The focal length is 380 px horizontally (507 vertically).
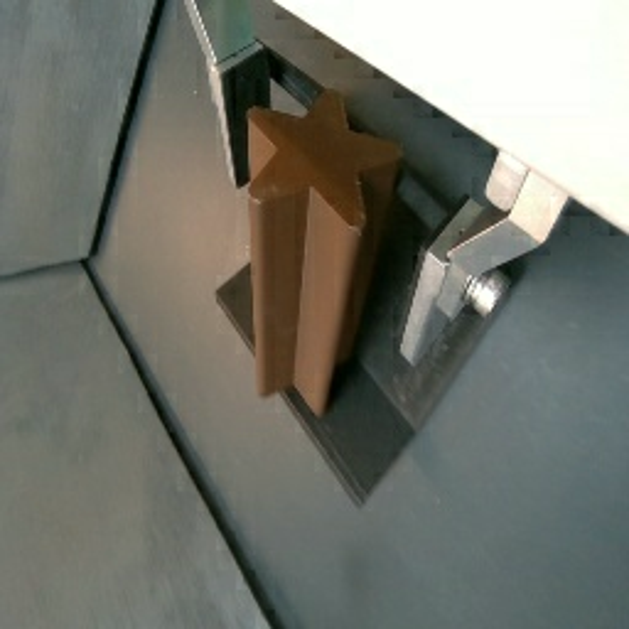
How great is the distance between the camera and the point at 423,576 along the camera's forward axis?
7.98 inches

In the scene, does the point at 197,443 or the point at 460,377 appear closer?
the point at 460,377

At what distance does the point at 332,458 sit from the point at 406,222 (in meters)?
0.095

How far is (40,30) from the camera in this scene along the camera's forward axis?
0.287 m

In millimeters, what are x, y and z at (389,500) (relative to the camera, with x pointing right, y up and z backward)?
(45, -77, -211)

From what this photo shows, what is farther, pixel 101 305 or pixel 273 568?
pixel 101 305

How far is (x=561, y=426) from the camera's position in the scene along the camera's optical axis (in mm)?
164

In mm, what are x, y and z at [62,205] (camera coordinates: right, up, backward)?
(-219, 73, -340)

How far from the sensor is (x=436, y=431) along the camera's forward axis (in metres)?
0.195

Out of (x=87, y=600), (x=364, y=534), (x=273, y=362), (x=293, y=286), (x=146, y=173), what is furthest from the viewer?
(x=146, y=173)

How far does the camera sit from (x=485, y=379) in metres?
0.180

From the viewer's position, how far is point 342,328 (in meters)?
0.148

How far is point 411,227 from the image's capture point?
0.619 ft

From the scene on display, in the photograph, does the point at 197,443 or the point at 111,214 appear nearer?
the point at 197,443

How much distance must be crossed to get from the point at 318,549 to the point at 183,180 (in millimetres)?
218

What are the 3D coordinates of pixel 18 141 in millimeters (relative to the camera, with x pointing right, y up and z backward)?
(-242, 109, -317)

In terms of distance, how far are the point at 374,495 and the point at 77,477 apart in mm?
230

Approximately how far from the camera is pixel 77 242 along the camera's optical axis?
354 mm

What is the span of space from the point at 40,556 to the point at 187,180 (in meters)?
0.231

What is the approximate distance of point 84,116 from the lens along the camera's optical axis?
0.312 meters

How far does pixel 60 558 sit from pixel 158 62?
0.287 m

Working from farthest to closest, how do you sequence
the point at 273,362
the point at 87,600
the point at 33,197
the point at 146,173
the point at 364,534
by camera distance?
the point at 33,197 → the point at 146,173 → the point at 87,600 → the point at 364,534 → the point at 273,362
